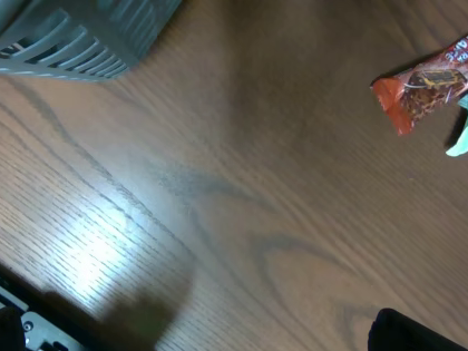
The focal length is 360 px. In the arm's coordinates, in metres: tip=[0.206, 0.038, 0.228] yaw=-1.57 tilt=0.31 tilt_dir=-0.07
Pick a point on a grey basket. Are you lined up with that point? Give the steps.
Grey basket: at (72, 39)
Where the gripper would land: (189, 200)
Error right in the image ≈ -0.048 m
Error up in the image ≈ 0.089 m
Image right, in the arm's axes = (cos(yaw), sin(yaw)) = (cos(-1.57), sin(-1.57)) = (0.001, -1.000)
Image up, in the arm's axes = (-sin(yaw), cos(yaw)) = (1.000, 0.001)
Move = error right × image right + error up × image up = -0.048 × (0.001, -1.000) + 0.089 × (1.000, 0.001) = (0.089, 0.048) m
Target = tip + move = (0.206, 0.038) + (0.089, 0.048) = (0.295, 0.086) m
Distance to move = √(0.089² + 0.048²) = 0.101 m
Lined up (within 0.02 m)? 0.101 ≥ 0.02, so no
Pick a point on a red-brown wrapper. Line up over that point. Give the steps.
Red-brown wrapper: at (411, 94)
Where the gripper would land: (189, 200)
Error right in the image ≈ 0.188 m
Error up in the image ≈ 0.096 m
Image right, in the arm's axes = (cos(yaw), sin(yaw)) = (cos(-1.57), sin(-1.57)) = (0.001, -1.000)
Image up, in the arm's axes = (-sin(yaw), cos(yaw)) = (1.000, 0.001)
Move = error right × image right + error up × image up = 0.188 × (0.001, -1.000) + 0.096 × (1.000, 0.001) = (0.096, -0.188) m
Target = tip + move = (0.206, 0.038) + (0.096, -0.188) = (0.302, -0.150) m
Distance to move = √(0.096² + (-0.188)²) = 0.211 m
Lined up to begin with (within 0.02 m)? 0.211 ≥ 0.02, so no
